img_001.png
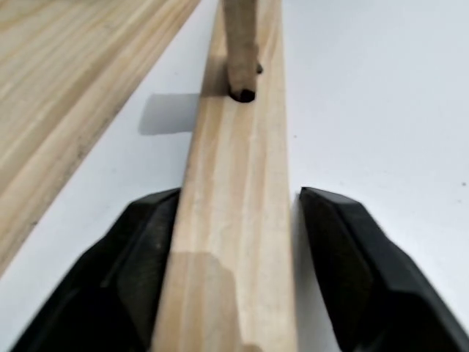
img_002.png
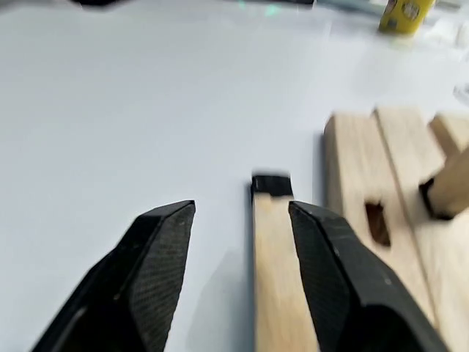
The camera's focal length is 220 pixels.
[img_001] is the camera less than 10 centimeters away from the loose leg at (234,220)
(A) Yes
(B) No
(A) Yes
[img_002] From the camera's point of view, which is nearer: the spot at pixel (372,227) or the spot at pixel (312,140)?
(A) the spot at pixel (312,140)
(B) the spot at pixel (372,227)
(B) the spot at pixel (372,227)
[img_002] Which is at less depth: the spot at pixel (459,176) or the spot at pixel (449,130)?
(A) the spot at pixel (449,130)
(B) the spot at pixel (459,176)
(B) the spot at pixel (459,176)
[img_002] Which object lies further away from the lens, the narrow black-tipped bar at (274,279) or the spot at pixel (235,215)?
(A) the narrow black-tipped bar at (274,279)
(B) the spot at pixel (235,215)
(B) the spot at pixel (235,215)
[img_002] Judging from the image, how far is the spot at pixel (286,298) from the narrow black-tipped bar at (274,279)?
0.9 centimeters
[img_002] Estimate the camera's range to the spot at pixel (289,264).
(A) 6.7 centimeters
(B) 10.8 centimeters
(B) 10.8 centimeters
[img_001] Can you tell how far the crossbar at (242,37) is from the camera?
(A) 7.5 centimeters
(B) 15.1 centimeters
(A) 7.5 centimeters
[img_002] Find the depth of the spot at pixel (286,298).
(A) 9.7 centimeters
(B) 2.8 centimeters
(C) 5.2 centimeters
(A) 9.7 centimeters
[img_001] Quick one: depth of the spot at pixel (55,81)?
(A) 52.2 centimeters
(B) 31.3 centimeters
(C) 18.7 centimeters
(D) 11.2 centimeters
(D) 11.2 centimeters
